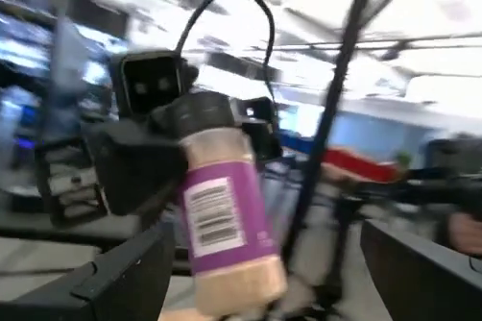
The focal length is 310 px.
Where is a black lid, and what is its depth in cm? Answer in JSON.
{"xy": [199, 111], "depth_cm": 16.4}
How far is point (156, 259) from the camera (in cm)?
8.9
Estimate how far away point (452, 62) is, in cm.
380.6
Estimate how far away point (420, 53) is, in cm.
389.5
